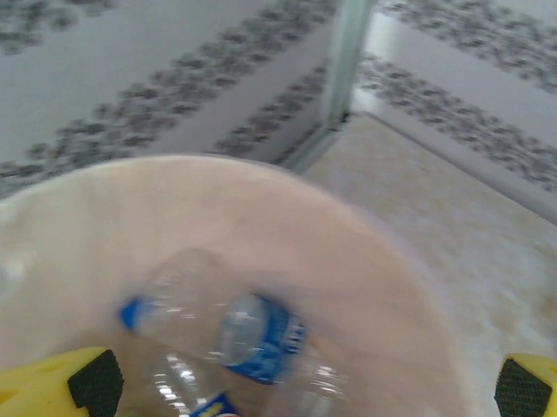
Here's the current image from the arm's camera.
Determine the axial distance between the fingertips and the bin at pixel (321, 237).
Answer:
~13.2 cm
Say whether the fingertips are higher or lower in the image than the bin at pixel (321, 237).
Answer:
Lower
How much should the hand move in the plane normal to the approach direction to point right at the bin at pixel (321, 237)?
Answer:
Right: 0.8 cm / down: 3.1 cm
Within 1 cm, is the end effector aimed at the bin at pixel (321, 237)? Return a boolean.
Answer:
False
